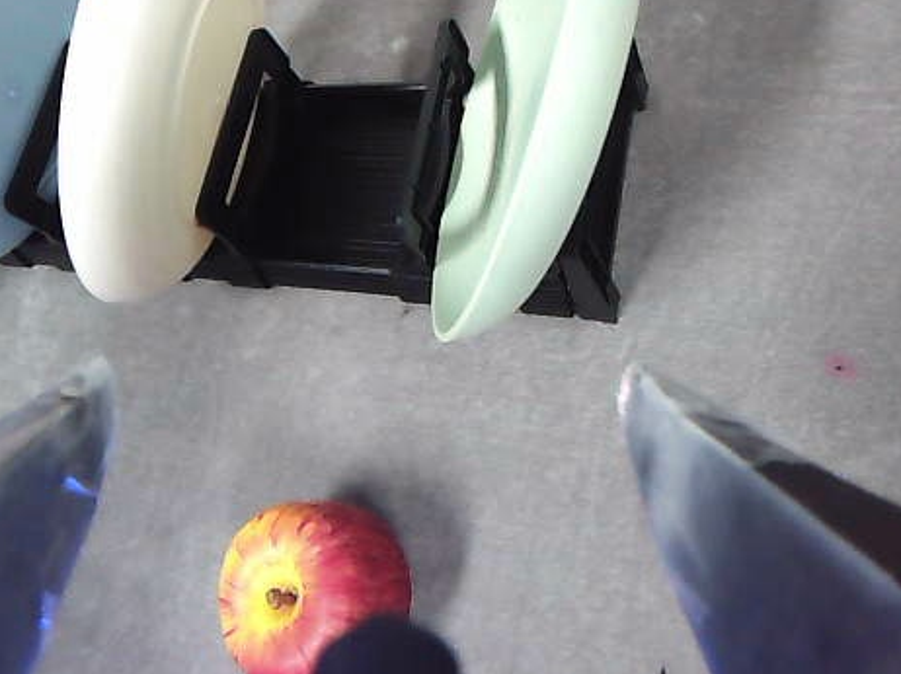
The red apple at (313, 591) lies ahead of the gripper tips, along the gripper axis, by 135 millimetres.
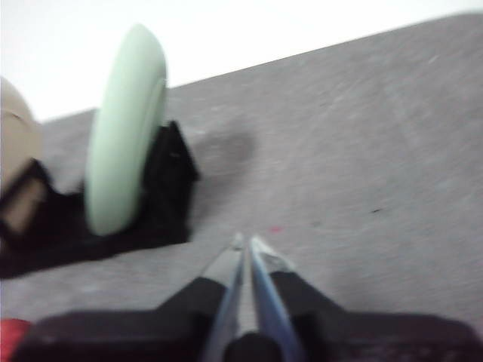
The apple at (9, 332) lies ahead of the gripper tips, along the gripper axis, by 43 millimetres.
